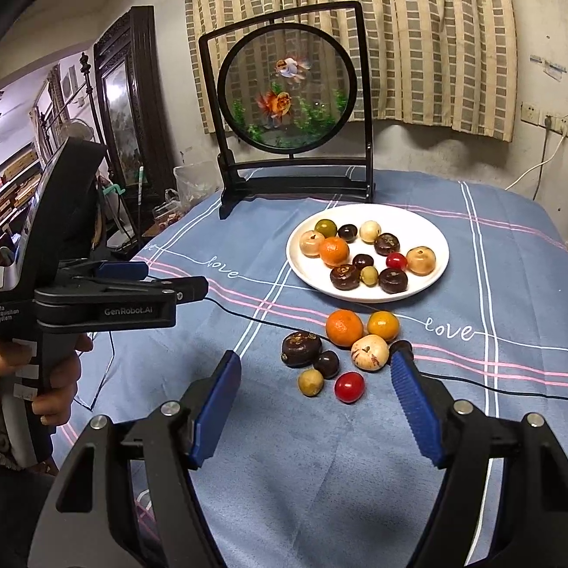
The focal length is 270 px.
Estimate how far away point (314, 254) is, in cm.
43.2
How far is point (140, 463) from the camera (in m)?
0.205
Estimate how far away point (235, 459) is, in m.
0.219
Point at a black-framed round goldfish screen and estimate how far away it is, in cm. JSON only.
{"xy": [289, 91], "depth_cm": 43.6}
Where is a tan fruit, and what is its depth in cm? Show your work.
Position in the image: (369, 352)
Opposite edges: (370, 334), (370, 372)
Size in the image = 372 - 334 = 38 px
True size ≈ 4.1 cm
Distance = focal length · true size / size in the image = 270 · 4.1 / 38 = 29.1 cm
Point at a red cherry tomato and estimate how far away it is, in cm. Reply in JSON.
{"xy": [348, 386], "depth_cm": 25.4}
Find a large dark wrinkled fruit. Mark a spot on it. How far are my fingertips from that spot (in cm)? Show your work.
Where the fingertips would meet: pixel (320, 359), depth ≈ 12.9 cm
Large dark wrinkled fruit: pixel (302, 348), depth ≈ 29.4 cm
Forward = object depth - fingertip depth = 29.4 - 12.9 = 16.5 cm
Right of the fingertips ≈ -1.9 cm
Down from the fingertips ≈ 3.4 cm
Distance = √(forward² + right² + down²) = √(16.5² + (-1.9)² + 3.4²) = 17.0 cm
